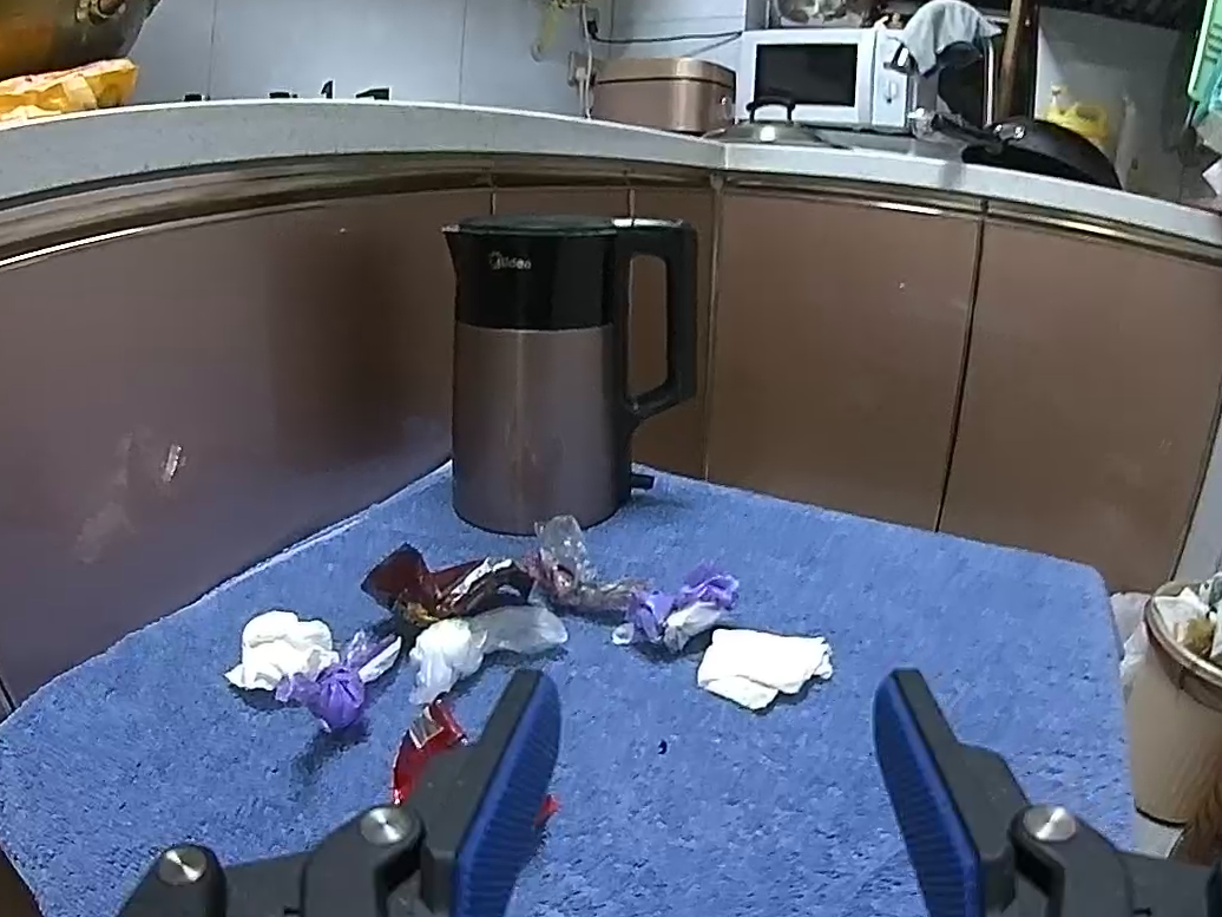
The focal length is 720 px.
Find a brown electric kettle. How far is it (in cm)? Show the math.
Pixel: (547, 416)
Edge pixels: (453, 375), (695, 375)
Size in the image = 695 - 453 = 242 px
Physical size ≈ 19.2 cm
Depth = focal length * physical size / size in the image = 720 * 19.2 / 242 = 57.1 cm
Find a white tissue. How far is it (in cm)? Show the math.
Pixel: (743, 666)
Edge pixels: (701, 663), (821, 678)
Size in the image = sqrt((821 - 701)^2 + (678 - 663)^2) = 121 px
Physical size ≈ 7.0 cm
Depth = focal length * physical size / size in the image = 720 * 7.0 / 121 = 41.7 cm
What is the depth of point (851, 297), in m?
1.160
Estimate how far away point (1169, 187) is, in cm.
126.4
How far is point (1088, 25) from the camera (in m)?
1.230
